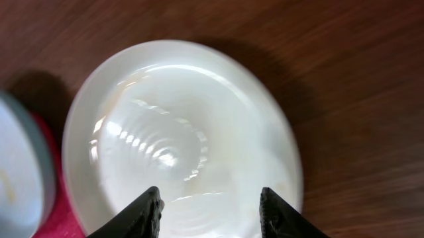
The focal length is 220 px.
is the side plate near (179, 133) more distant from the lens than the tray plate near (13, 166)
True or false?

false

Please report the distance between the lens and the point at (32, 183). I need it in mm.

about 235 mm

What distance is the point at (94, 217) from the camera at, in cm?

about 18.7 cm

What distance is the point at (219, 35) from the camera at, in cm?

about 15.9 cm

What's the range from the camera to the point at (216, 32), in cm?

about 15.9 cm

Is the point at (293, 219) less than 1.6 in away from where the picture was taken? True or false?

false

